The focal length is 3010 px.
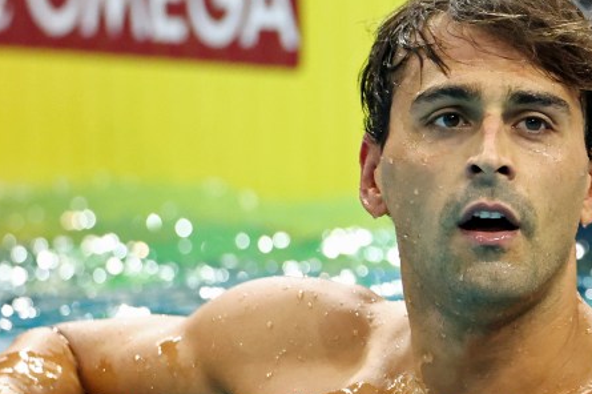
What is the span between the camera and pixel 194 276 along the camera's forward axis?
35.7ft

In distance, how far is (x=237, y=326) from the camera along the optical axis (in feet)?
19.3

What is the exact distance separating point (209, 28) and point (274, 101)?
1.82 feet

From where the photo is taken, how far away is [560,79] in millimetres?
4908

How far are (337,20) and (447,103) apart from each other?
30.1 feet

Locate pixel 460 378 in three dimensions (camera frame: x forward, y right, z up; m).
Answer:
(5.12, 0.28, -0.31)

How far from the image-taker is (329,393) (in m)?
5.48

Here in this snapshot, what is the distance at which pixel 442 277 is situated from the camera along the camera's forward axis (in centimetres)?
481

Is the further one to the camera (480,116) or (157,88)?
(157,88)

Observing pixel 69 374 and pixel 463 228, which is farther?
pixel 69 374

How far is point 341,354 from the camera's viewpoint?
5682mm

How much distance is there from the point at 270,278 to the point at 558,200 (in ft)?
4.85

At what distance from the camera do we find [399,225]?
500cm

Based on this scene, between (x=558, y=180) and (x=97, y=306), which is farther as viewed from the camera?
(x=97, y=306)

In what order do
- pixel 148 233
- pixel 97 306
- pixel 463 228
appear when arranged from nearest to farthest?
1. pixel 463 228
2. pixel 97 306
3. pixel 148 233

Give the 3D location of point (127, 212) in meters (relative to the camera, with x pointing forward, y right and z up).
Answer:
(13.05, -0.73, -0.07)

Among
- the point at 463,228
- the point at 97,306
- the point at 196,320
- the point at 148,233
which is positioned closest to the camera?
the point at 463,228

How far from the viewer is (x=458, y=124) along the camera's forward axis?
16.0 feet

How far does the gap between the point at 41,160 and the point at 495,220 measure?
349 inches

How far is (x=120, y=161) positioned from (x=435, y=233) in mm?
9026

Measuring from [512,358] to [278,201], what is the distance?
877 centimetres

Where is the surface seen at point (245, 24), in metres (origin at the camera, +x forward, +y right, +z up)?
(13.61, -0.23, 0.78)

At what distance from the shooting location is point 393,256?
11.7 metres
